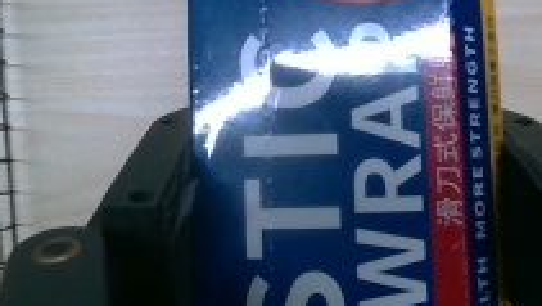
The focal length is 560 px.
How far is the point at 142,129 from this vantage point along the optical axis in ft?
0.764

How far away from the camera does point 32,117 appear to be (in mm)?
230

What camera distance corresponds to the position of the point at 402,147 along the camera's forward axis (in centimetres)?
7.6

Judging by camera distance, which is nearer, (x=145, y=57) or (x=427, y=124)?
(x=427, y=124)

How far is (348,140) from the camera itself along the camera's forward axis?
0.076 meters

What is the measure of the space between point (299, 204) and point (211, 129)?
0.052 ft

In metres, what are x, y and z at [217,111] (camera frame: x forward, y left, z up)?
(0.078, 0.007, 0.006)

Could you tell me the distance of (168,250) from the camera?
0.070m

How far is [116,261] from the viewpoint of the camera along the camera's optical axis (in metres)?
0.071

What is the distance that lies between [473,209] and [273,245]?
0.028 metres

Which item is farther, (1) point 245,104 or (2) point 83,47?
(2) point 83,47

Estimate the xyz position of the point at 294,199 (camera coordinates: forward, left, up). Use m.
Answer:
(0.076, -0.003, -0.006)

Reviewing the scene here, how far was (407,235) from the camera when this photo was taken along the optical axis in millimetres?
75

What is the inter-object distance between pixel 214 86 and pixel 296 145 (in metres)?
0.014

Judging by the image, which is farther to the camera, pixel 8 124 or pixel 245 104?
pixel 8 124

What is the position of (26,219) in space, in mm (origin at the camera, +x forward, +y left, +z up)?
(230, 98, -27)

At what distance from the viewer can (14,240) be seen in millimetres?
229

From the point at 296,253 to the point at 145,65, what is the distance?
174mm

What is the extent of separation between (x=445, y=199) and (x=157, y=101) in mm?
175

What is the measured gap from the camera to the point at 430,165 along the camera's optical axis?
0.248 feet
